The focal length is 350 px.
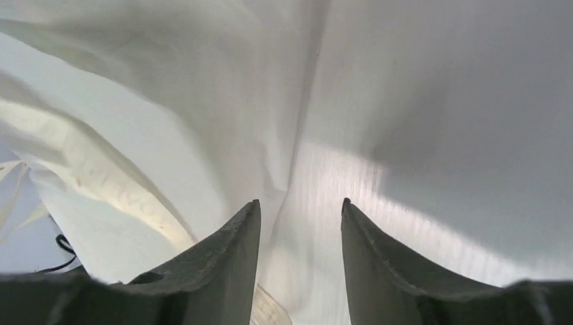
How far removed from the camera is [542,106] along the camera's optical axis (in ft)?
0.33

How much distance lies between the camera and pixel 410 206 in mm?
144

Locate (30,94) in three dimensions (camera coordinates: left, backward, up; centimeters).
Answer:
(16.9, -23.7, 4.5)

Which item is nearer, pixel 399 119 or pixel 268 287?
pixel 399 119

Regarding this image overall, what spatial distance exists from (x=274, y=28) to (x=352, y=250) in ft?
0.34

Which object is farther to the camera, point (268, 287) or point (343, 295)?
point (268, 287)

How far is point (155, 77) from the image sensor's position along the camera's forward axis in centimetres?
21.1

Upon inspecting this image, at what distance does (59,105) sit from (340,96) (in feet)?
0.64

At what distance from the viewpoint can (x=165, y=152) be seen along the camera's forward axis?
0.24 m

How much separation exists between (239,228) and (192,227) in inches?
6.41

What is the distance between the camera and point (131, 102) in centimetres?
22.7

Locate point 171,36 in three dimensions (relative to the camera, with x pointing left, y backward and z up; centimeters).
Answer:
(6.1, -19.0, 6.7)

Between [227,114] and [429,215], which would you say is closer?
[429,215]

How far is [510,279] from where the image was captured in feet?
0.41

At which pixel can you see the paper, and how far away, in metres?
(201, 96), 0.204 metres

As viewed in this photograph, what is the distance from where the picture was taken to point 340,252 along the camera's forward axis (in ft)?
0.60

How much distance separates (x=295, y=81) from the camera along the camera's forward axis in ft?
0.54

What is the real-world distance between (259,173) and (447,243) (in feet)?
0.35
